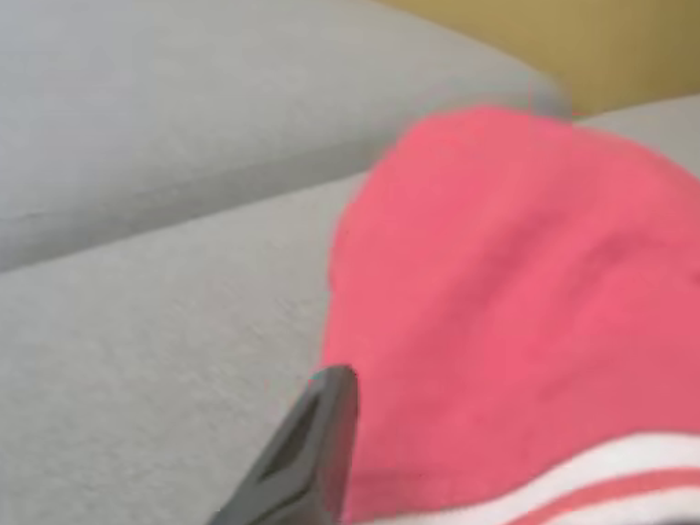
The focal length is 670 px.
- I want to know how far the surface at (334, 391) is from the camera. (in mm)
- 97 mm, roughly.
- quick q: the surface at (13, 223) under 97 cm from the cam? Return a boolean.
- true
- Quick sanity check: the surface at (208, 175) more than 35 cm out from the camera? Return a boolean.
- true
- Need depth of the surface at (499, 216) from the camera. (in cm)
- I'd say 14.5 cm.
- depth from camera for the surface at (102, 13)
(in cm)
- 82.0 cm or so.
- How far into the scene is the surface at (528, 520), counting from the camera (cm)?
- Roughly 9.2 cm.
